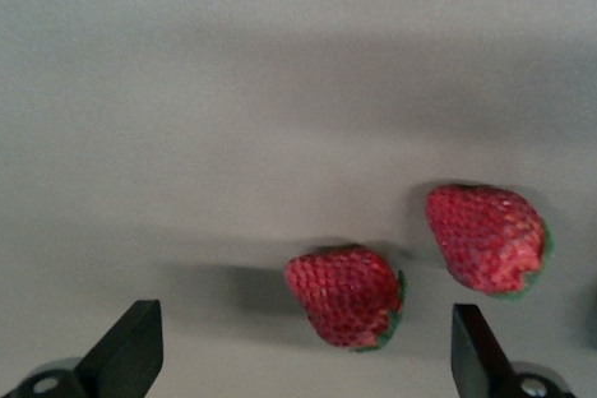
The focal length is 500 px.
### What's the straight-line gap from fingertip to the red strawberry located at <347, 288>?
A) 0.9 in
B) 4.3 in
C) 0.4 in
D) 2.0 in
A) 0.9 in

